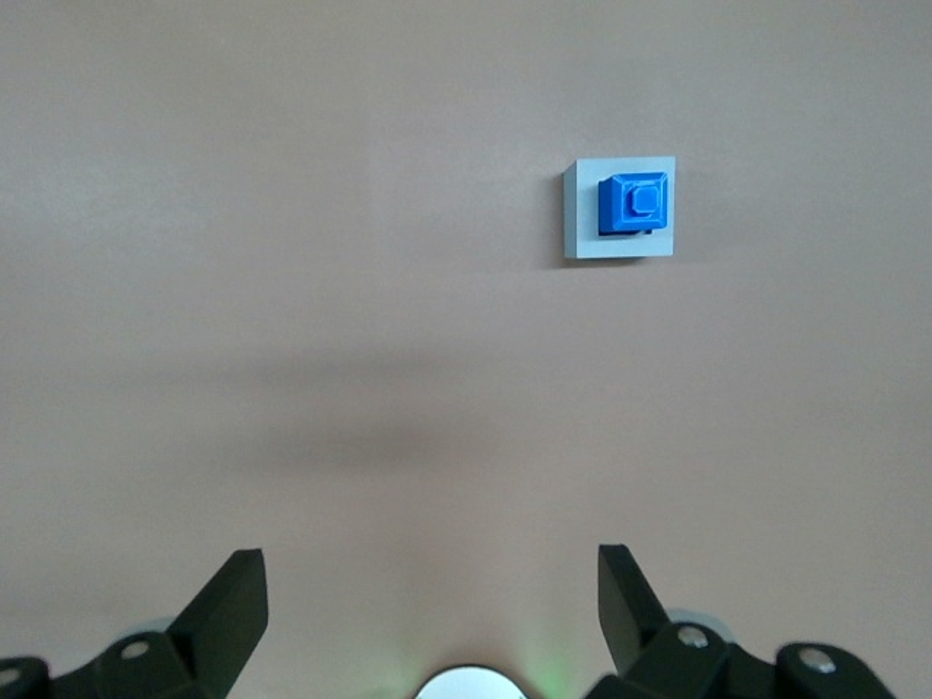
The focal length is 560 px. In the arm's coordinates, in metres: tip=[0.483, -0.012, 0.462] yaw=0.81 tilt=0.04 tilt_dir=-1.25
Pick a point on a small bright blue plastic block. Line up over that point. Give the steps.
Small bright blue plastic block: pixel (619, 200)
Spot straight below the gripper: (474, 328)
Error right in the picture ≈ 0.133 m
Error up in the picture ≈ 0.124 m
Picture right, in the arm's axes = (cos(yaw), sin(yaw)) = (cos(0.81), sin(0.81)) = (0.689, 0.724)
Picture up, in the arm's axes = (-sin(yaw), cos(yaw)) = (-0.724, 0.689)
Move = error right * picture right + error up * picture up = 0.133 * (0.689, 0.724) + 0.124 * (-0.724, 0.689) = (0.002, 0.182) m
Target = tip + move = (0.483, -0.012) + (0.002, 0.182) = (0.485, 0.170) m
Distance to move = sqrt(0.002^2 + 0.182^2) = 0.182 m
Lined up before moving (within 0.02 m)? 0.182 >= 0.02, so no
